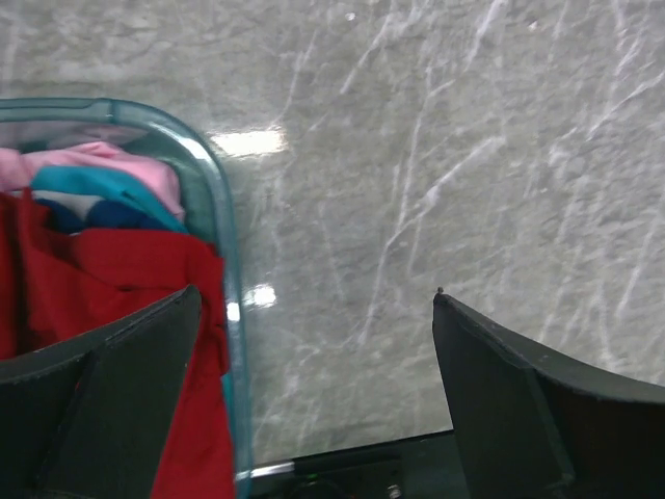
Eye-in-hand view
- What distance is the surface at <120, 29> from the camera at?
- 13 in
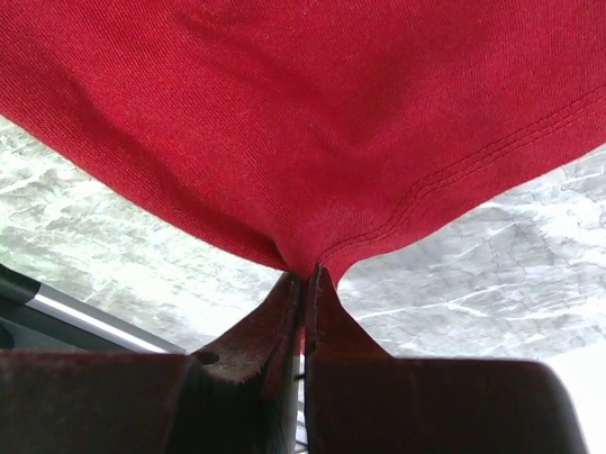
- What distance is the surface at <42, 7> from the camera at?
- 4 in
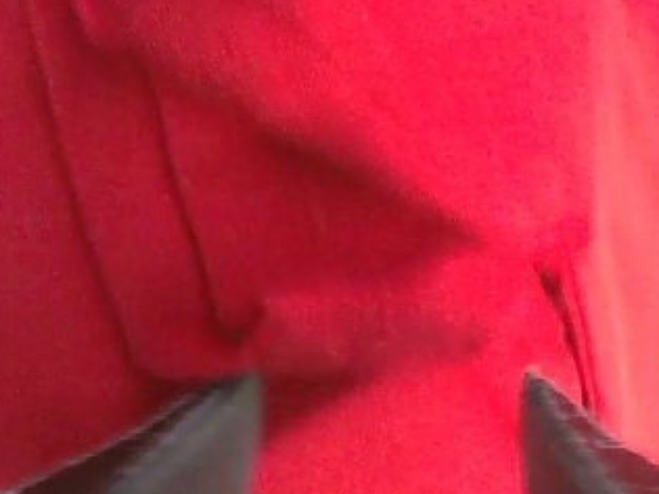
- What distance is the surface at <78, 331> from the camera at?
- 5 in
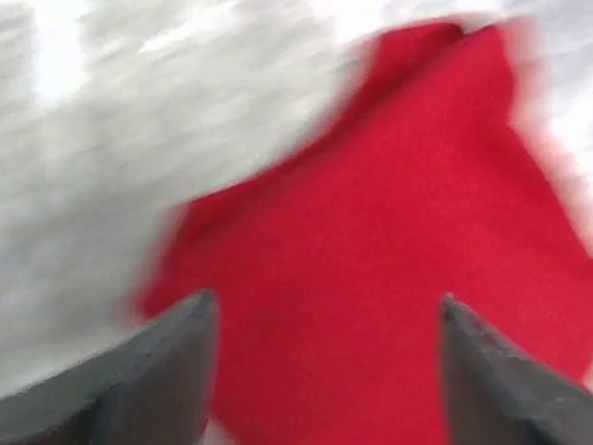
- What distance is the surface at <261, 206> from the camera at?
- 11 in
